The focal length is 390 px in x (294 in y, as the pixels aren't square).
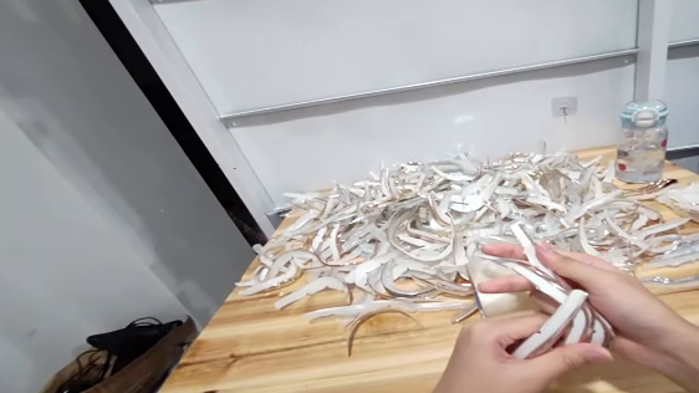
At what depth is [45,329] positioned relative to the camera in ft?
4.91

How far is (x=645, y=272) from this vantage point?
0.39 m

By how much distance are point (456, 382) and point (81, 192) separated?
49.94 inches

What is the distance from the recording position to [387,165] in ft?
2.86

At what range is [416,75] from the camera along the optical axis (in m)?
0.75

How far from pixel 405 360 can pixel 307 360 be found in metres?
0.11

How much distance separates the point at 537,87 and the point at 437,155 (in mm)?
286

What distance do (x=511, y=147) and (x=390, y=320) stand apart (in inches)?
22.89

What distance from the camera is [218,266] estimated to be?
1647 millimetres

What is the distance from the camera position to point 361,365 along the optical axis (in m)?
0.41

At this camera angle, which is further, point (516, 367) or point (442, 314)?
point (442, 314)

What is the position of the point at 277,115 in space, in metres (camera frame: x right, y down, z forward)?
(-0.142, -0.228, 0.881)

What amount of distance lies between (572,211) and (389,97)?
48.3 centimetres

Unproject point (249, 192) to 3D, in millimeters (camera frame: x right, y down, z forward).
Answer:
(-211, -14, 960)

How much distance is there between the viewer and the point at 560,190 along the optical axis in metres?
0.57

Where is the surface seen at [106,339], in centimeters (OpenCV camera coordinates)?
(-72.4, 59.3, 144.8)

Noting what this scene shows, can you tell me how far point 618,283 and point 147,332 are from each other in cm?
154.1

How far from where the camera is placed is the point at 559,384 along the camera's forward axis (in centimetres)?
30.8

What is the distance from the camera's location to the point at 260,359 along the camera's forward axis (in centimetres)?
46.5
